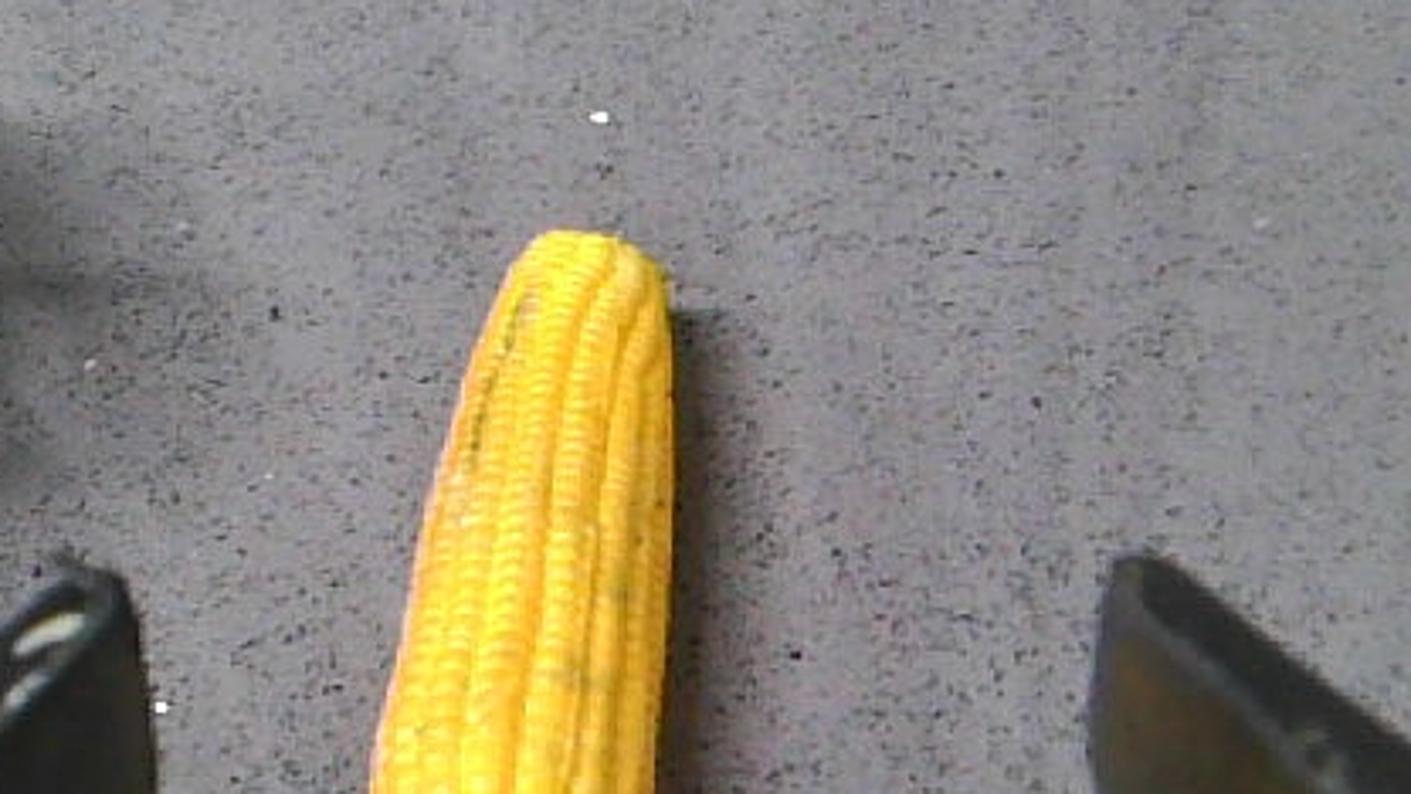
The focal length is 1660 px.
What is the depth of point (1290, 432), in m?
0.366
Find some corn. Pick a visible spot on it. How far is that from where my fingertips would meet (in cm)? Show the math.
Where the fingertips would meet: at (623, 677), depth ~ 11.7 cm
Corn: at (537, 581), depth ~ 30.2 cm
Forward = object depth - fingertip depth = 30.2 - 11.7 = 18.5 cm
Right of the fingertips ~ -1.5 cm
Down from the fingertips ~ 3.3 cm
Straight-line distance = sqrt(forward**2 + right**2 + down**2) = sqrt(18.5**2 + (-1.5)**2 + 3.3**2) = 18.9 cm
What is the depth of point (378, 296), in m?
0.433
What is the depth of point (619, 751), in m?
0.290
